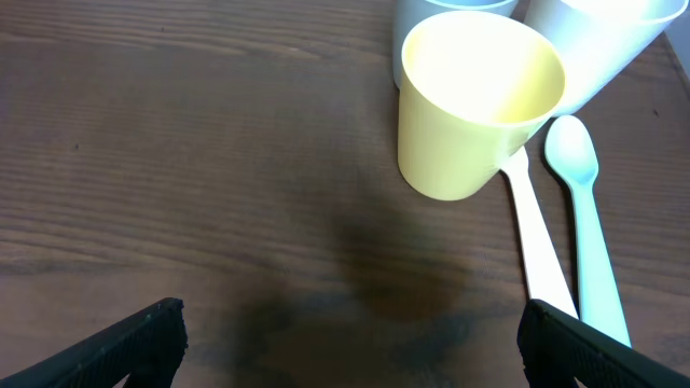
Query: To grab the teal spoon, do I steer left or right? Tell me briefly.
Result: Right for the teal spoon.
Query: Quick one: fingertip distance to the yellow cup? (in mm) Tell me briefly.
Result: Roughly 166 mm.
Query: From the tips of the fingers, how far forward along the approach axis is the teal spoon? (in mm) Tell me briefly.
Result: Approx. 145 mm.
